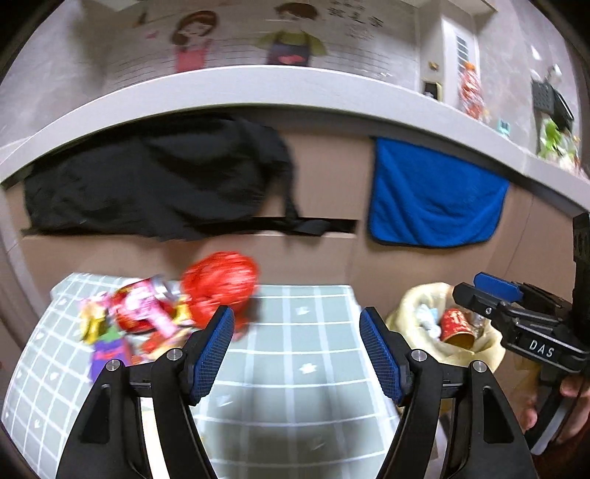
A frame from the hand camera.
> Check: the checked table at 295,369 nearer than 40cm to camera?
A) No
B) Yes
B
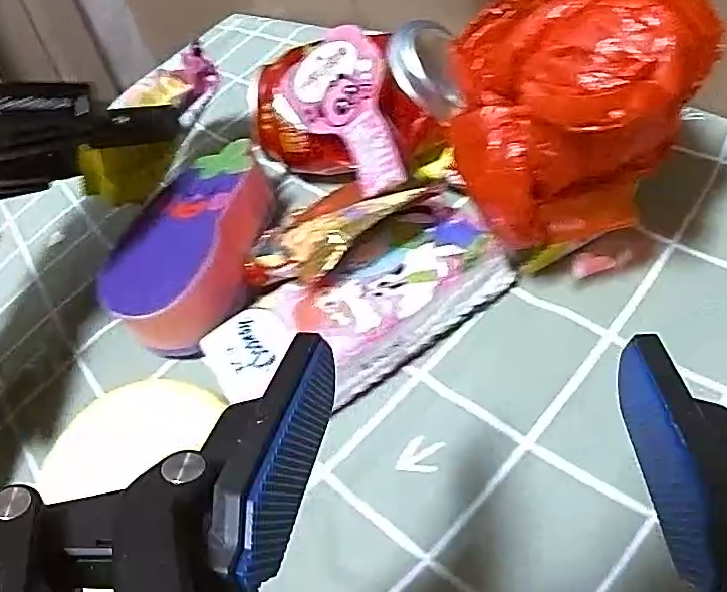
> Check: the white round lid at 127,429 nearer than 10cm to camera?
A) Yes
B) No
B
